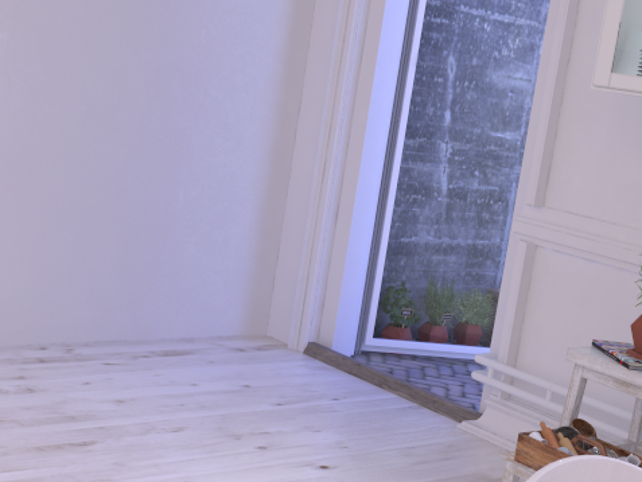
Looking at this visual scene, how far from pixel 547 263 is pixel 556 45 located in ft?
2.41

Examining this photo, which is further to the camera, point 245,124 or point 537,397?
point 245,124

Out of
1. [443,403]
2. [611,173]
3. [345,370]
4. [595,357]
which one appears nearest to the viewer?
[595,357]

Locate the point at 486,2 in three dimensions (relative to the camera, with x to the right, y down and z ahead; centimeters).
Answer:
(69, -99, 492)

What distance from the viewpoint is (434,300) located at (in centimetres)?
511

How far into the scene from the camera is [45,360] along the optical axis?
430 cm

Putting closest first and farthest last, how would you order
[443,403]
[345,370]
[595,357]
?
[595,357] < [443,403] < [345,370]

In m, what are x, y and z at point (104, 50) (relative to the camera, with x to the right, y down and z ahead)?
(-0.79, -0.70, 4.40)

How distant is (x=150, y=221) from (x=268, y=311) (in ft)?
2.48

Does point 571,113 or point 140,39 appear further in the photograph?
point 140,39

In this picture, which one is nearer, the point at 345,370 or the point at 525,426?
the point at 525,426

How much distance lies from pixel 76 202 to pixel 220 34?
0.88m

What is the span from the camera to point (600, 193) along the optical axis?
3.86 metres

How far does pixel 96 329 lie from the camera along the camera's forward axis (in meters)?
4.63

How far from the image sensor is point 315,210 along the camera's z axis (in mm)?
4900

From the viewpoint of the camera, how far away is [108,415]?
379cm

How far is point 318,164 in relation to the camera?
488cm

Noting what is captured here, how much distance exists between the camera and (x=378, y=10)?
187 inches

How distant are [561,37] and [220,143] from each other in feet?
5.00

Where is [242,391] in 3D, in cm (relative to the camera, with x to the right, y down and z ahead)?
(-28, 54, 428)

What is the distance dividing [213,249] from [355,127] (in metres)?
0.77

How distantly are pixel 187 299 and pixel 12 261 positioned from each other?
80cm

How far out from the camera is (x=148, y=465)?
340 centimetres
